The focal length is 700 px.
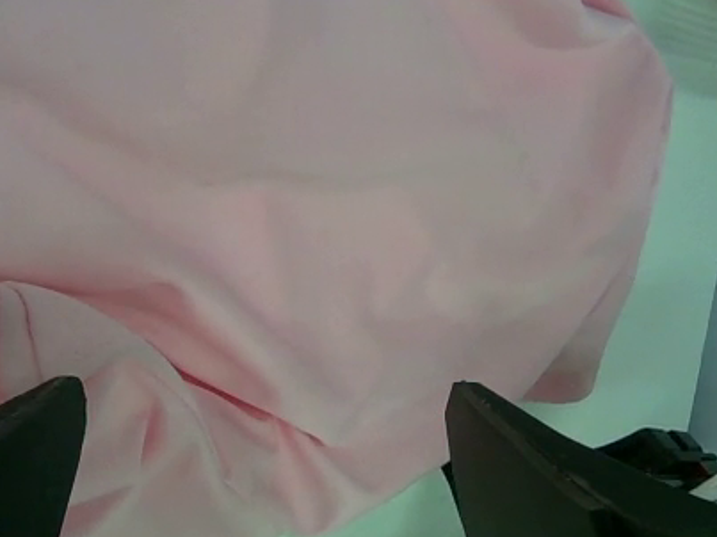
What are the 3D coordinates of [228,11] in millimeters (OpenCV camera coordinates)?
(-44, -86, 235)

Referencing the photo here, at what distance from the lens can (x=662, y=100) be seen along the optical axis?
0.349 meters

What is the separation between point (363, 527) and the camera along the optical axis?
0.343 metres

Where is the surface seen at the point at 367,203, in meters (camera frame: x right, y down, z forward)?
(0.003, -0.026, 0.289)

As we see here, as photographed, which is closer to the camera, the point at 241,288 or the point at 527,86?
the point at 241,288

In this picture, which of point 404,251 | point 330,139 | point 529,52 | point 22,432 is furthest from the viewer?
point 529,52

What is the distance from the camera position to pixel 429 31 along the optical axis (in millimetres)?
299

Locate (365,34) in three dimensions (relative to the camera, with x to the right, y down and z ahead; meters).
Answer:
(0.002, -0.090, 0.278)

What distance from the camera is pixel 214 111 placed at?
0.766 feet

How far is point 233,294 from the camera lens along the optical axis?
0.812ft

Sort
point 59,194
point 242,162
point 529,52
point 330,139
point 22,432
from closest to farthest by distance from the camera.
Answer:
point 22,432 < point 59,194 < point 242,162 < point 330,139 < point 529,52

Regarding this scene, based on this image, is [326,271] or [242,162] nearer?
[242,162]

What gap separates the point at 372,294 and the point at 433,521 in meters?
0.164

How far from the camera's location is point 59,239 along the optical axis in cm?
20.1

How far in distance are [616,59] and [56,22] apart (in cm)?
25.6

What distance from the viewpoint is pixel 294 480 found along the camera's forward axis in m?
0.274

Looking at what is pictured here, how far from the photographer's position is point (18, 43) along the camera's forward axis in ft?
0.617

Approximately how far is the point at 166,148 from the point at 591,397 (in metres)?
0.383

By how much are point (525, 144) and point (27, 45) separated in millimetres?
223

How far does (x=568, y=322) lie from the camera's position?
0.352 metres

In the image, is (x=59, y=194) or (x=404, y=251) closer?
(x=59, y=194)

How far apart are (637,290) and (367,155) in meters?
0.318

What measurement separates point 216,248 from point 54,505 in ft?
0.421
